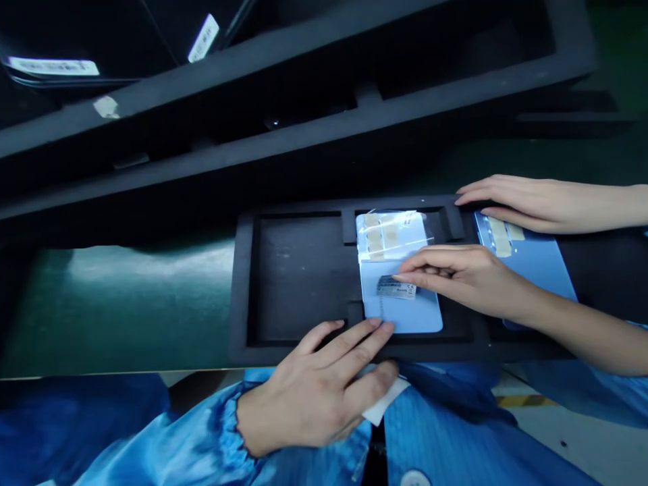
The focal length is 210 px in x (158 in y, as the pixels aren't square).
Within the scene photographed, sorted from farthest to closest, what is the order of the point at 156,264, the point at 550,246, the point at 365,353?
1. the point at 156,264
2. the point at 550,246
3. the point at 365,353

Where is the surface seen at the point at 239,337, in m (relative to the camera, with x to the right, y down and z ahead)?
(-0.084, 0.126, 0.224)

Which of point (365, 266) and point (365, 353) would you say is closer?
point (365, 353)

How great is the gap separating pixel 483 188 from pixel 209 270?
332 mm

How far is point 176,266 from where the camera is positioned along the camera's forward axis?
0.949ft

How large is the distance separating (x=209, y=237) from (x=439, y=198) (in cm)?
30.3

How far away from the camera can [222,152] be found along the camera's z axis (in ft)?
0.47

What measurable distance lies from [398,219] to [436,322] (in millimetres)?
150

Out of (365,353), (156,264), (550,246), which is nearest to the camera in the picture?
(365,353)

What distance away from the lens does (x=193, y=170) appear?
14.8 cm

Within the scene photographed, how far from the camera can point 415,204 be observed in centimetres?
22.9

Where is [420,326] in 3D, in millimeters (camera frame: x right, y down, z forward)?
(99, 113, 210)

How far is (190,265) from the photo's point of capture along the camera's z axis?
286mm

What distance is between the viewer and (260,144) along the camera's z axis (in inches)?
5.52

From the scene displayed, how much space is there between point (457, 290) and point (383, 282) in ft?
0.21

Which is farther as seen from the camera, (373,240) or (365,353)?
(373,240)

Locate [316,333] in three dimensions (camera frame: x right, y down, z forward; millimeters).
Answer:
(-6, 110, 196)

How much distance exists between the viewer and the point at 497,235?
8.55 inches

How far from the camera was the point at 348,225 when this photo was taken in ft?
0.77

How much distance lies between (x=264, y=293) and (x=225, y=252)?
0.292 feet

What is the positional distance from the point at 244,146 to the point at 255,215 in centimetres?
12.5

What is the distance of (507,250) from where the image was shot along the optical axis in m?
0.21
